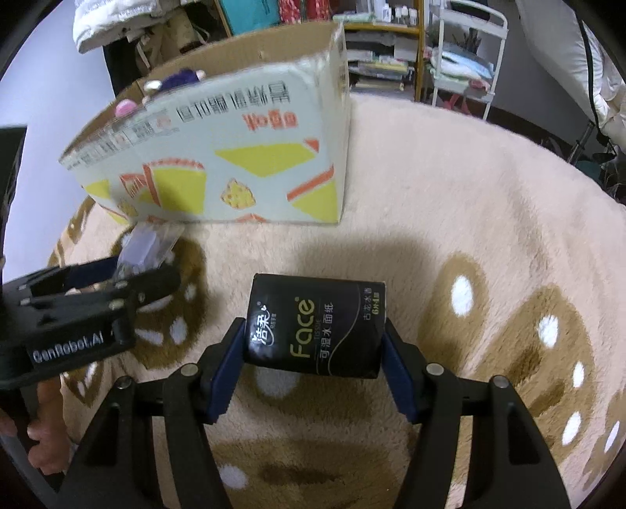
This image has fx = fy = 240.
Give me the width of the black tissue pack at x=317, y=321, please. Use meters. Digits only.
0.044
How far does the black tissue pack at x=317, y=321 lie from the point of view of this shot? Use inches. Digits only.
4.1
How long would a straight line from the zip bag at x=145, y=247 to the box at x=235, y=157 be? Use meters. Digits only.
0.094
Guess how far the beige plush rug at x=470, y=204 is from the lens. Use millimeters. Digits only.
157
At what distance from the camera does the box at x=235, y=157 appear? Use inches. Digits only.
4.5
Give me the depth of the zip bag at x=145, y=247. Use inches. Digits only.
5.6
